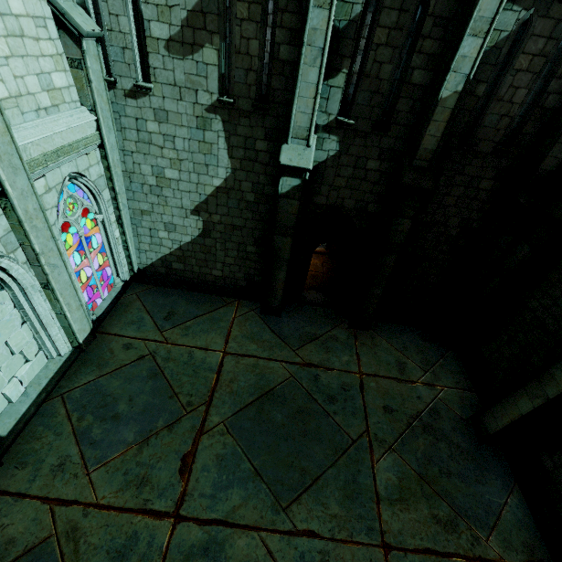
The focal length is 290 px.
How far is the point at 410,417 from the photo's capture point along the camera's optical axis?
8.21m

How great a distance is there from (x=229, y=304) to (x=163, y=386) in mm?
3565

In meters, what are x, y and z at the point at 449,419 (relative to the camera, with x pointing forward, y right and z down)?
(8.31, 4.78, 3.94)

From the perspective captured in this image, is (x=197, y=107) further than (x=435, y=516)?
Yes

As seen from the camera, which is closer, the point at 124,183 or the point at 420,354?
the point at 124,183

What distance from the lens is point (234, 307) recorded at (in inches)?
413

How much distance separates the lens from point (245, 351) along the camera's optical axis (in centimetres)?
913

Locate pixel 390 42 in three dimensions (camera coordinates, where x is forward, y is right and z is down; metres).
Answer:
(6.44, 2.43, -5.29)

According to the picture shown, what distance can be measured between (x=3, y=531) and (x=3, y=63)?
8.56 m

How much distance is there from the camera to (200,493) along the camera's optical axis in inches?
246

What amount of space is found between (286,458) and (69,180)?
8680 millimetres

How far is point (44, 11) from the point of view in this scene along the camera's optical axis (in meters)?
6.01

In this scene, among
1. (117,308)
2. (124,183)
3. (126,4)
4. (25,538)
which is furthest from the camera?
(117,308)

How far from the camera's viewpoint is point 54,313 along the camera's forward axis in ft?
24.4

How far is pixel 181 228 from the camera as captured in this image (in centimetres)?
966

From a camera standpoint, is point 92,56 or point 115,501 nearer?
point 115,501

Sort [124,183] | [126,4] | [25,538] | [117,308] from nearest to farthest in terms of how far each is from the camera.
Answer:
[25,538] < [126,4] < [124,183] < [117,308]

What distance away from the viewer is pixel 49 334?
24.5ft

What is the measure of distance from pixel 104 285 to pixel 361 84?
31.9ft

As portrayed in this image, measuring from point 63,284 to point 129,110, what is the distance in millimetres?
4833

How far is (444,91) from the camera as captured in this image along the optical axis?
6.54 meters

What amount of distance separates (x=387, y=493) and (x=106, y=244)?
1033 centimetres

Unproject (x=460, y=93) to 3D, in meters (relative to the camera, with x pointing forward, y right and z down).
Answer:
(6.53, 4.02, -4.21)
